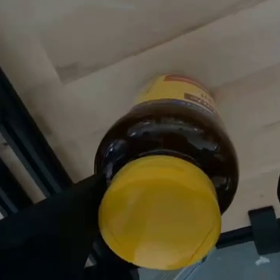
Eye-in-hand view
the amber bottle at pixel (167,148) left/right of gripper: left
